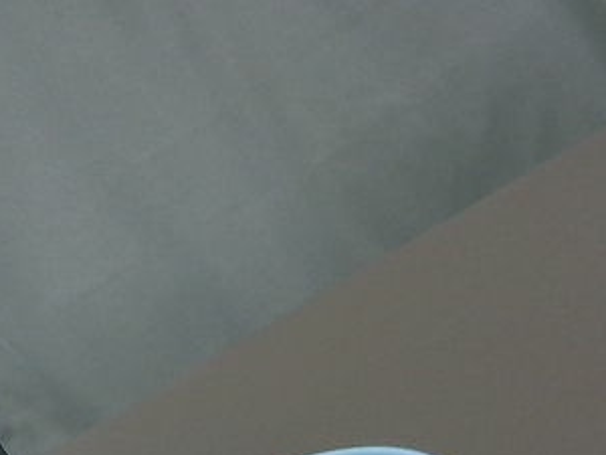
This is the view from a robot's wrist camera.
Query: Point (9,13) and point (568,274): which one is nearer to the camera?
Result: point (568,274)
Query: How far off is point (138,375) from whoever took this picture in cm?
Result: ~113.1 centimetres
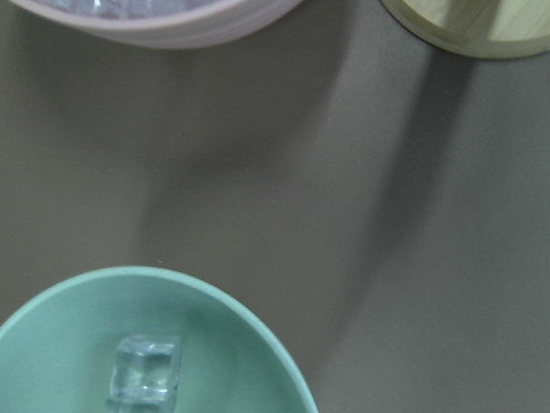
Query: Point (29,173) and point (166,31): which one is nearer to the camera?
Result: point (166,31)
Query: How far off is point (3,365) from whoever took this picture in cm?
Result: ~17.6 centimetres
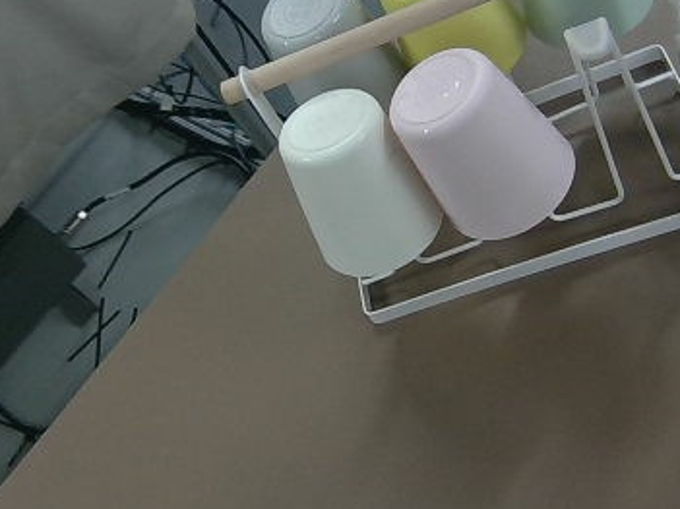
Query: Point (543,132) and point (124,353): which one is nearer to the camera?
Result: point (543,132)
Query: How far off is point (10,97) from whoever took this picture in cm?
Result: ~113.0 centimetres
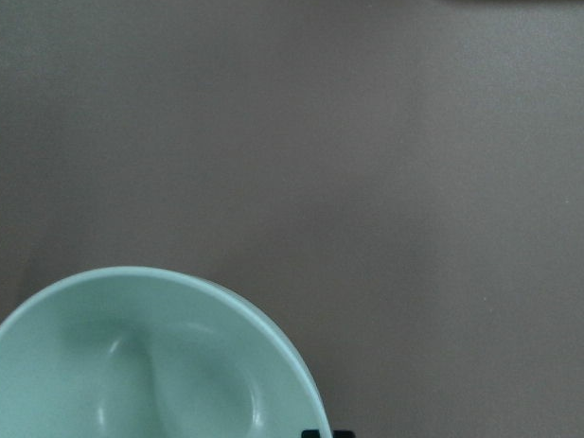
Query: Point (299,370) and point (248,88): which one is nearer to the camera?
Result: point (299,370)
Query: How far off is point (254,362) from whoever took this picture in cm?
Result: ~18.8 centimetres
